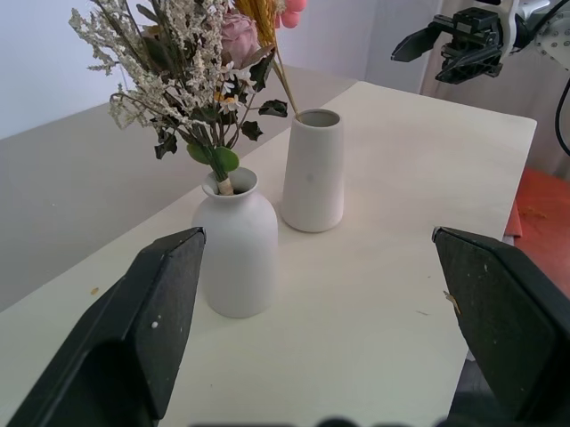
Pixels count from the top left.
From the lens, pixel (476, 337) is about 8.2 cm away.
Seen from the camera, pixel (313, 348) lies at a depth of 31.2 cm.
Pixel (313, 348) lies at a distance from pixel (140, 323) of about 27.4 cm.
